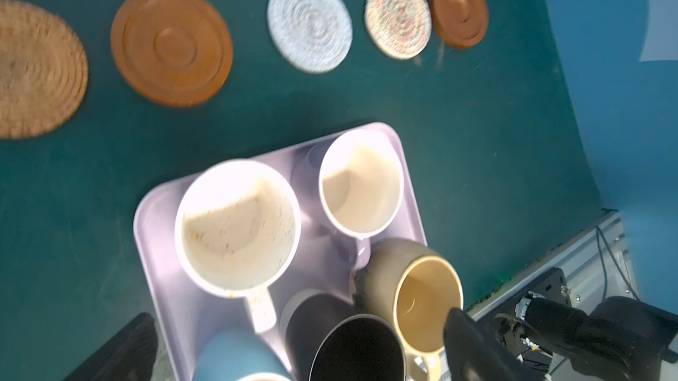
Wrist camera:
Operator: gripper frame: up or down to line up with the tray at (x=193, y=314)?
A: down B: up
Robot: A: down
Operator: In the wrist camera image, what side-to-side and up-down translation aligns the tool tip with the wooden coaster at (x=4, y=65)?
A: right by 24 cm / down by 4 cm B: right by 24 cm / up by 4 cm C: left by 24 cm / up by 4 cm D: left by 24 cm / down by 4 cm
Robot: C: left by 24 cm / up by 4 cm
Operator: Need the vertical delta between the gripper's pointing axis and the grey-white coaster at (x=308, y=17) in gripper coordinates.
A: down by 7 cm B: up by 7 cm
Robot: B: up by 7 cm
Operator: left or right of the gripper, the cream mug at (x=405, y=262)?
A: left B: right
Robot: B: right
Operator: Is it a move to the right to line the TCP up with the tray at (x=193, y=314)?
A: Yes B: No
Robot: B: No
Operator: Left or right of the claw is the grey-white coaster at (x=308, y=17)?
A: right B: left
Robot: A: right
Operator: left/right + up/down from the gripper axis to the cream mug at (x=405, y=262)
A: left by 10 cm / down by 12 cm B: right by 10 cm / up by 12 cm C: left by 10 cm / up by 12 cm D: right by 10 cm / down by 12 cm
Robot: D: right by 10 cm / down by 12 cm
